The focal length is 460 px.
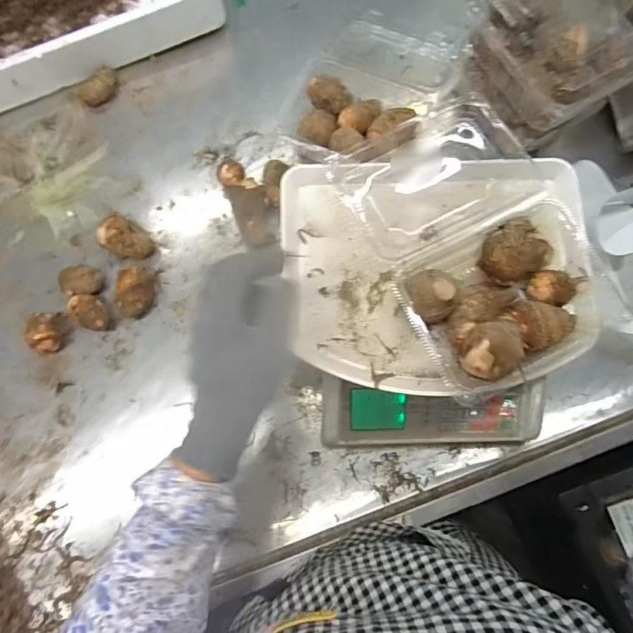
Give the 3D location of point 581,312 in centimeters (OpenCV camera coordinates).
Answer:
(25.5, -0.4, 43.6)

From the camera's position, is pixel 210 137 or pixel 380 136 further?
pixel 210 137

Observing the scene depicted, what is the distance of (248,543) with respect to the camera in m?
0.498

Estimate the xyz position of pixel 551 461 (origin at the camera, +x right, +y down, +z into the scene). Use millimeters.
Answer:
(265, 164, 507)

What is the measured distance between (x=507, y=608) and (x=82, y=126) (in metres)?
0.725

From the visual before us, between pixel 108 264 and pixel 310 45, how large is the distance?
0.416m

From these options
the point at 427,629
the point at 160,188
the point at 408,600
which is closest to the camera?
the point at 427,629

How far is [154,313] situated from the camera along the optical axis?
0.568 metres

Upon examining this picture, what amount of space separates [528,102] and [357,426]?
40.0cm

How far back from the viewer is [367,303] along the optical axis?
0.448m

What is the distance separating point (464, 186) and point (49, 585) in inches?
24.32

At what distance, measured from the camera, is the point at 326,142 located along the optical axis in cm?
59.0

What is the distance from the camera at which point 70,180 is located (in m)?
0.626

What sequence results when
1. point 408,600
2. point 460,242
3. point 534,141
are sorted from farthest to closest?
point 534,141 > point 460,242 > point 408,600

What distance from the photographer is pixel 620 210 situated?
58.6 centimetres

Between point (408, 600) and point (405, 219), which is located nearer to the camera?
point (408, 600)

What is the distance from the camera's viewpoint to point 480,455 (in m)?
0.520

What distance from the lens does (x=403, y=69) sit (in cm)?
64.9

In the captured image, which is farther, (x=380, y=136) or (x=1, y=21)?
(x=1, y=21)

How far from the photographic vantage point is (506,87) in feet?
1.751

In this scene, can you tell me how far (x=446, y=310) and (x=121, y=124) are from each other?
0.526 metres

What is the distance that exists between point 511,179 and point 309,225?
0.199 metres

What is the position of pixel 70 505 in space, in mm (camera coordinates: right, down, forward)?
(-280, 217, 523)
